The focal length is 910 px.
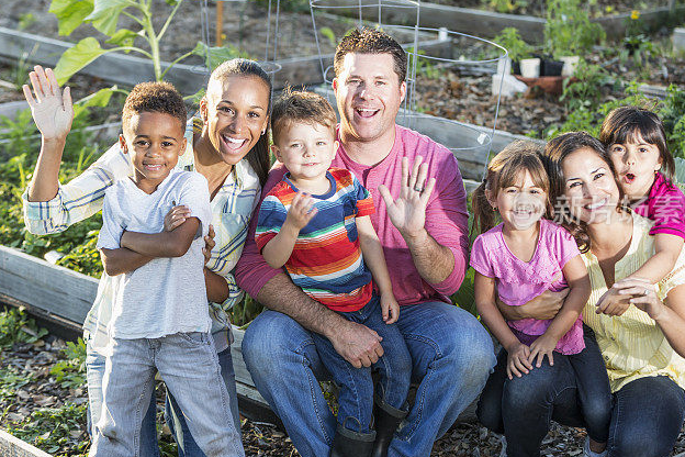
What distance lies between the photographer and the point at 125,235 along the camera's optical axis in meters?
2.50

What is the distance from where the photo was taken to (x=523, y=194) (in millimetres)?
2680

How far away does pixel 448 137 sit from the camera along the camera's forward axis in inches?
196

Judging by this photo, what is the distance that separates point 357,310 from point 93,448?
0.89 metres

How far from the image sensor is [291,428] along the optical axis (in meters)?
2.75

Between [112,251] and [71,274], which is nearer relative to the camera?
[112,251]

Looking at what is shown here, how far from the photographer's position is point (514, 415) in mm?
2688

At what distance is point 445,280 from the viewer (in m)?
2.83

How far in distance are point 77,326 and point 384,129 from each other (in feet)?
5.32

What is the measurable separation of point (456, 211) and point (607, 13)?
16.8ft

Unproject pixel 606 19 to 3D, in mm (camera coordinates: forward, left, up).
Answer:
(7078, -2054, 1629)

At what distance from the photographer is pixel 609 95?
18.3ft

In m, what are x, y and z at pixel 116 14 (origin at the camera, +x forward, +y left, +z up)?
(4.33, 1.09, 1.03)

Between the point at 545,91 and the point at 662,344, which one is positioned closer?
the point at 662,344

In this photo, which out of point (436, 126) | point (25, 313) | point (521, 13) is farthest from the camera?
point (521, 13)

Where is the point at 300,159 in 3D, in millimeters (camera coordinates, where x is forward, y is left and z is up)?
(2701, 126, 205)

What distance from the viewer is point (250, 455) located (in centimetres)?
305

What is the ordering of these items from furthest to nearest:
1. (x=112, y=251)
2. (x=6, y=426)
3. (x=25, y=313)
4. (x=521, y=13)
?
(x=521, y=13) > (x=25, y=313) > (x=6, y=426) > (x=112, y=251)

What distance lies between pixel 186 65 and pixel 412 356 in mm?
3956

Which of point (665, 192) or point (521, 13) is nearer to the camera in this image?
point (665, 192)

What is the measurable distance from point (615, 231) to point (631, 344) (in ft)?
1.14

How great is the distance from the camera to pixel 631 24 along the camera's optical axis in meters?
7.13

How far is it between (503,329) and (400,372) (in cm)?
34
